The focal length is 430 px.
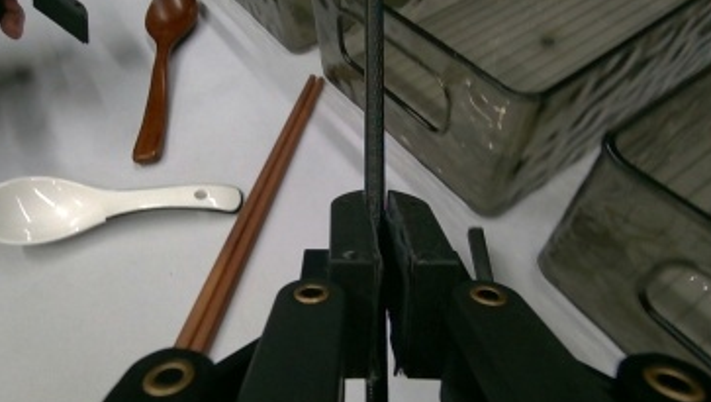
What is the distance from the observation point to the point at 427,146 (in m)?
0.21

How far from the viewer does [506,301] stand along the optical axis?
0.229ft

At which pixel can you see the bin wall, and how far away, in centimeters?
[465, 144], 18.4 centimeters

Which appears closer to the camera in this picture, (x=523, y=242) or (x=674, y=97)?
(x=674, y=97)

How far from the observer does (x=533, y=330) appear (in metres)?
0.06

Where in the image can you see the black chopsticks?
[373,106]

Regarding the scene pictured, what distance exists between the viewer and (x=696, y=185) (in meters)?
0.21

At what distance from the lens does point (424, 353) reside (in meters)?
0.08

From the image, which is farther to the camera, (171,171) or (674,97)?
(171,171)

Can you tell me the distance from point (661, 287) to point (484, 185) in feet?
0.24

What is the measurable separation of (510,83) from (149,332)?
0.776 feet

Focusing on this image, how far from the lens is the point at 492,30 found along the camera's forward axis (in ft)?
0.95

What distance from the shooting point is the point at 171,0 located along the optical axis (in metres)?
0.32

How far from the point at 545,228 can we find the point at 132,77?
0.943ft

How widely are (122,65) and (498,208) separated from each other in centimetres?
28.5

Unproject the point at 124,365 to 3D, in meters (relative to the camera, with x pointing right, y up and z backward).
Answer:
(-0.100, -0.071, -0.178)

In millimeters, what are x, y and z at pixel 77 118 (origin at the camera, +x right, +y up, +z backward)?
(-189, 56, -277)

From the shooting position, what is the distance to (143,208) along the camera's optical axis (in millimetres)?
210

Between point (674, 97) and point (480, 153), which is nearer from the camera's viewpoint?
point (674, 97)
